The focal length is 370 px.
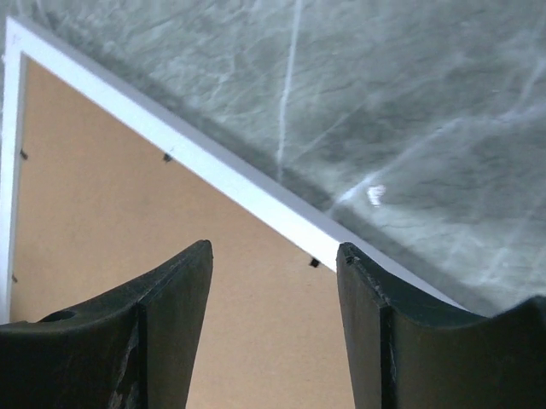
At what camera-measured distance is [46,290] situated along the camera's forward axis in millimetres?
328

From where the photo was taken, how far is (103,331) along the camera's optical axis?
0.213ft

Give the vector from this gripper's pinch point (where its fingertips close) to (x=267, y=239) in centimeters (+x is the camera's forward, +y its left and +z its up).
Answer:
(4.7, 0.3, 0.0)

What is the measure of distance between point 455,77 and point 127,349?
14.3cm

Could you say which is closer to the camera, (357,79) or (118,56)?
(357,79)

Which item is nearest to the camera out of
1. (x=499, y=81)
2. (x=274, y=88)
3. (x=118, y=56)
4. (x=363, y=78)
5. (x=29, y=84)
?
(x=499, y=81)

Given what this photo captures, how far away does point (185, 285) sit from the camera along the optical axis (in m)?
0.113

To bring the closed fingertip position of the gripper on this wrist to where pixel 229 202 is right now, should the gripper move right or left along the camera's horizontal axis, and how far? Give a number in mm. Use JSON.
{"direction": "left", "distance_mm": 24}

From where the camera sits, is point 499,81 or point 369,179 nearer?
point 499,81

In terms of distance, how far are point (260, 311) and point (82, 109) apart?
167mm

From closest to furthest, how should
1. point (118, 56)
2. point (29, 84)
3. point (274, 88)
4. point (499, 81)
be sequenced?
point (499, 81)
point (274, 88)
point (118, 56)
point (29, 84)

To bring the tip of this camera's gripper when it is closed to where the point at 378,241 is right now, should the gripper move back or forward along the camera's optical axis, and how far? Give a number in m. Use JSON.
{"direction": "forward", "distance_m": 0.026}

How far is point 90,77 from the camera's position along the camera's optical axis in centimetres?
22.0

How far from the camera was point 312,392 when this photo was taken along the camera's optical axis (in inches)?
8.40

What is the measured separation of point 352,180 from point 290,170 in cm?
3.2

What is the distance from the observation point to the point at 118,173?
0.788 feet

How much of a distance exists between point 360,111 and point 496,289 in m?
0.098

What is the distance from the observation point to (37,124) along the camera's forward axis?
0.266 meters

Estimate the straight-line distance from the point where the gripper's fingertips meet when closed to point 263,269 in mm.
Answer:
57

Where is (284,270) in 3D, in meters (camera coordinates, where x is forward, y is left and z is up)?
(0.196, -0.006, -0.035)

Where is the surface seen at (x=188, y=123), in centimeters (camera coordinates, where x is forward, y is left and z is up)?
(20.8, 4.7, 4.5)

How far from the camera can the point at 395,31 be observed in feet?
0.477

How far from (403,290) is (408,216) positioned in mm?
82

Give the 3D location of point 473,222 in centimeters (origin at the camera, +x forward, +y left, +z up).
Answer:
(15.3, -8.5, -0.8)

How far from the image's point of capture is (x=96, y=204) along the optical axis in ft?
0.852

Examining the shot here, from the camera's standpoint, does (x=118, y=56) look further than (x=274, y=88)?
Yes

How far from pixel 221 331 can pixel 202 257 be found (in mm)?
115
